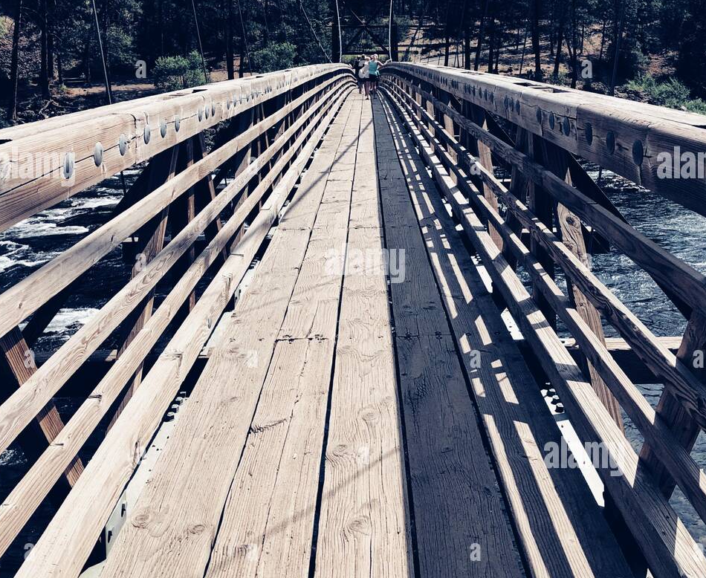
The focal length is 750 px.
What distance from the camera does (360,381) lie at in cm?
312

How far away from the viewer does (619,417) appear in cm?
263

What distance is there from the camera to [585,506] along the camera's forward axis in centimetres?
220

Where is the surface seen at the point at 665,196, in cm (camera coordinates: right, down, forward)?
(77, -23, 186)

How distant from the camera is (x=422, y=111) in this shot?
11887mm

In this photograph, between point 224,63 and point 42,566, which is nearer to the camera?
point 42,566

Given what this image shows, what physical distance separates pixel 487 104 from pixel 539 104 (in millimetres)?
1428

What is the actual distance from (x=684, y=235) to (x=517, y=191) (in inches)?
322

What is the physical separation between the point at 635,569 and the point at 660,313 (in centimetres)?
640

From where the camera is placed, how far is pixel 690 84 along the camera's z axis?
50786 mm

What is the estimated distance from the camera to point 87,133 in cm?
219

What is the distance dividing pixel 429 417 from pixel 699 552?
4.17 ft

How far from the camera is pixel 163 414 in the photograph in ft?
9.11

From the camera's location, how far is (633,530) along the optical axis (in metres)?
1.86

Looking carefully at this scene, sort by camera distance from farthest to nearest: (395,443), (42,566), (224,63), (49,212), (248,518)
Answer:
(224,63)
(49,212)
(395,443)
(248,518)
(42,566)

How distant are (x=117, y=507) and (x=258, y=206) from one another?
5317 millimetres

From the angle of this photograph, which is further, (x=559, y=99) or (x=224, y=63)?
(x=224, y=63)

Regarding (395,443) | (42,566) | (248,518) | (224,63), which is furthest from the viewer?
(224,63)

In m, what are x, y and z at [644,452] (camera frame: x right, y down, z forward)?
(0.78, 0.44, 2.00)

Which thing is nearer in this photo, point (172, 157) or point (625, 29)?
point (172, 157)

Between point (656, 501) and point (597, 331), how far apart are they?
1.17 metres

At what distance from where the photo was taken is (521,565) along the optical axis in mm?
1976

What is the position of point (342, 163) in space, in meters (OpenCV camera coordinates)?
(-0.13, -1.60, 9.62)
